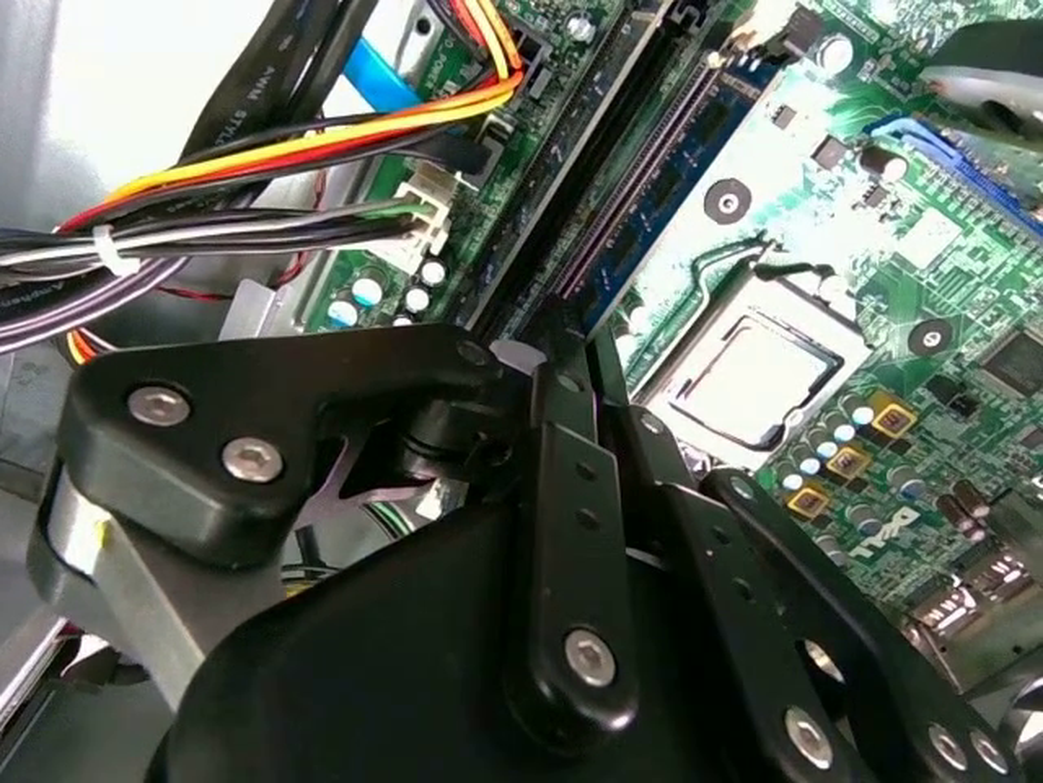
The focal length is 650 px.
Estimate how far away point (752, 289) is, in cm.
17.0
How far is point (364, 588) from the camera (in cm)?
7.0
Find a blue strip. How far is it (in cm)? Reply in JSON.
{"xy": [378, 82], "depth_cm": 11.5}
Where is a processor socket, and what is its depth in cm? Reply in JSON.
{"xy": [766, 354], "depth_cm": 18.0}
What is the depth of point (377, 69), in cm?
11.4
